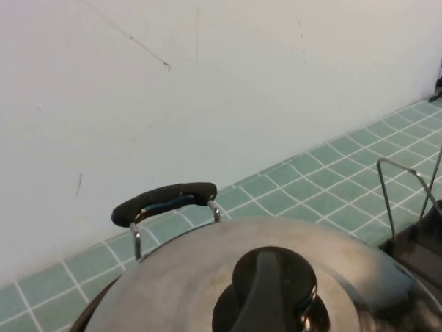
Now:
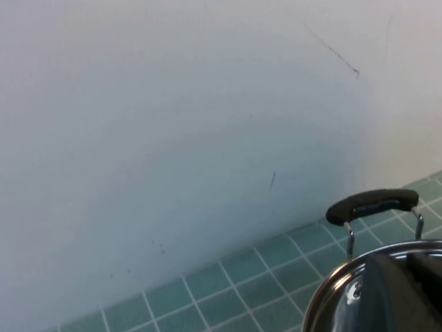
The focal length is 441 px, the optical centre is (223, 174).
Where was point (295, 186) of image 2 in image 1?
[109, 185]
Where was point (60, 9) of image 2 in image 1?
out of view
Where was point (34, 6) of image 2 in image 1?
out of view
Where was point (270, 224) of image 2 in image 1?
[82, 231]
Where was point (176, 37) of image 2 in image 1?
out of view
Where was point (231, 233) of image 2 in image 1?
[30, 246]
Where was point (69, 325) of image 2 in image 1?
out of view
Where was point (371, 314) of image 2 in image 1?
on the gripper
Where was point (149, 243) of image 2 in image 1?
out of view
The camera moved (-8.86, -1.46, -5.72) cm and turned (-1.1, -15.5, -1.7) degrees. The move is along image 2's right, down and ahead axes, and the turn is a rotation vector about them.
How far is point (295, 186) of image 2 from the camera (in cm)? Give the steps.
Same point in image 1: (109, 185)
Lens distortion: small
With the camera's turn undone = (109, 185) rotated by (1.1, 15.5, 1.7) degrees = (231, 175)
Shift in x = 231 - 295 = -64 px
Pixels from centre = 231 - 223 = 8 px
Depth = (focal length * move right - pixels from centre * move ahead) / shift = (441 * (-8.86) - 8 * (-5.72)) / (-64) = (-3907.26 - (-45.76)) / (-64) = -3861.5 / (-64) = 60.3 cm
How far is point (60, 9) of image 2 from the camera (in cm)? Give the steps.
Same point in image 1: out of view, so can't triangulate
Depth by eye ~ 38.0 cm
